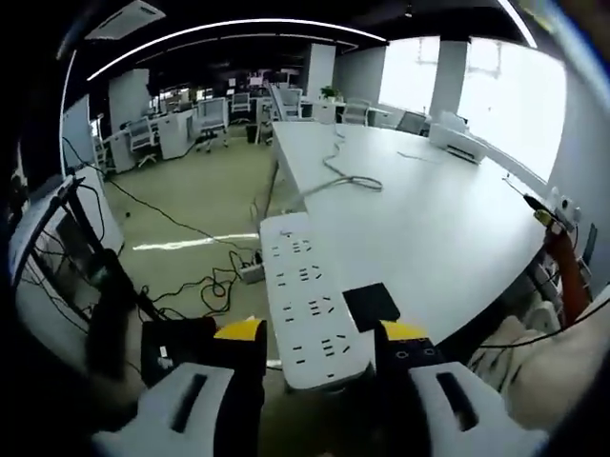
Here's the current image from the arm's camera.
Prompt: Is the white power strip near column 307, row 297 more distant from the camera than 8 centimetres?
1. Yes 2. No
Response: 1

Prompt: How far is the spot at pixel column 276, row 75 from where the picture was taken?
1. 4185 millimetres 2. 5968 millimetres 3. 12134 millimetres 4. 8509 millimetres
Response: 1

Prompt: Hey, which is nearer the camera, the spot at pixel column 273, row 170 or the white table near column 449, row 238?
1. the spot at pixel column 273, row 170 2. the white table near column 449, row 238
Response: 2

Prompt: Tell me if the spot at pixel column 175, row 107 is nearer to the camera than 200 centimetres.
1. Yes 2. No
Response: 2

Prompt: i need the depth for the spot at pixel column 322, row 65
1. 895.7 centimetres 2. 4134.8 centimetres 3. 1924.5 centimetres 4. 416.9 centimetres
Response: 4

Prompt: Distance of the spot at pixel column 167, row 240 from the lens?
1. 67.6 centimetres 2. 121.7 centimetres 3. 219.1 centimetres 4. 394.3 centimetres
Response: 2

